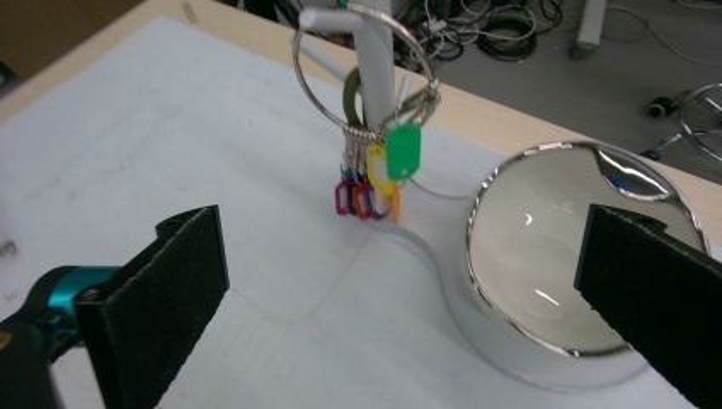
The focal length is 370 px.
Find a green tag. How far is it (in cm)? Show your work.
Location: (404, 135)
Opposite edges: (387, 151), (419, 151)
Span in the image = 419 - 387 = 32 px
Actual span ≈ 2.1 cm
Depth = focal length · actual span / span in the image = 370 · 2.1 / 32 = 24.3 cm
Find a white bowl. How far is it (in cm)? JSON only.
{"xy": [552, 343], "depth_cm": 20.7}
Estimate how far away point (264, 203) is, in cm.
35.5
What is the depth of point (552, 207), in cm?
26.2
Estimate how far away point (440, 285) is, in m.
0.30
